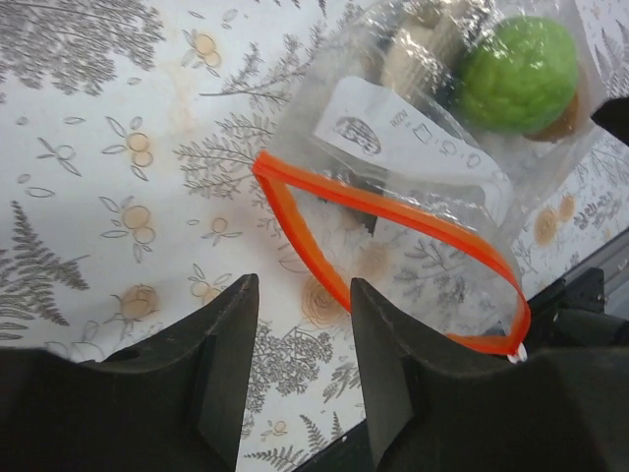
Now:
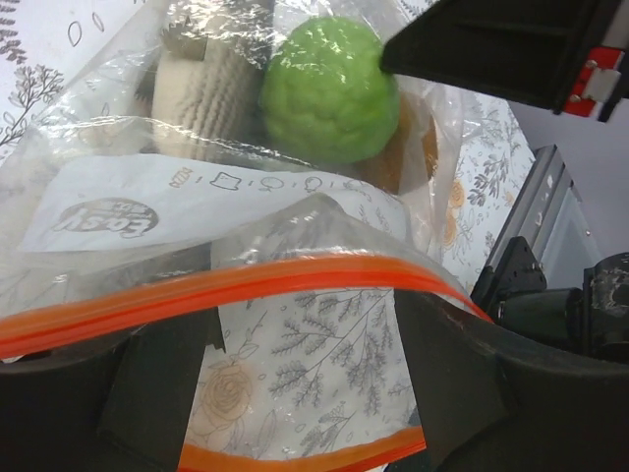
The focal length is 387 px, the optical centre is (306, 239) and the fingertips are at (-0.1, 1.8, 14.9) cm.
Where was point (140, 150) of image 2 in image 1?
[384, 82]
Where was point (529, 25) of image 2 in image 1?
out of view
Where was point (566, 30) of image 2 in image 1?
out of view
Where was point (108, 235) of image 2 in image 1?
[357, 147]
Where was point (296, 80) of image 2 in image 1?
[505, 70]
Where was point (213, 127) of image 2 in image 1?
[426, 83]
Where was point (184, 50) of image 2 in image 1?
[428, 20]
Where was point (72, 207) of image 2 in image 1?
[341, 118]
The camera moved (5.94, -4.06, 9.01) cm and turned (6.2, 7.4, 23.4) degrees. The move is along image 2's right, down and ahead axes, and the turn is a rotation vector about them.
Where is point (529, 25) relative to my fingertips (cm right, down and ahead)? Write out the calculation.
Same point in image 1: out of view, so can't triangulate
Estimated depth ≈ 13.9 cm
Right of the camera = (x - centre x) × depth / focal length = (529 - 306) × 13.9 / 387 = 8.0 cm
Down from the camera = (y - centre y) × depth / focal length = (25 - 239) × 13.9 / 387 = -7.7 cm
From the fingertips = (right, down, depth) - fingertips = (8.0, -7.7, 13.9) - (-0.1, 1.8, 14.9) = (8.1, -9.5, -1.0) cm
Between the fingers? no
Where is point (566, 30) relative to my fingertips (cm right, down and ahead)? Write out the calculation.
Same point in image 1: out of view, so can't triangulate
Estimated depth ≈ 13.1 cm
Right of the camera ≈ 8.9 cm
Down from the camera ≈ -7.2 cm
From the fingertips = (right, down, depth) - fingertips = (8.9, -7.2, 13.1) - (-0.1, 1.8, 14.9) = (9.0, -9.0, -1.8) cm
Between the fingers? no
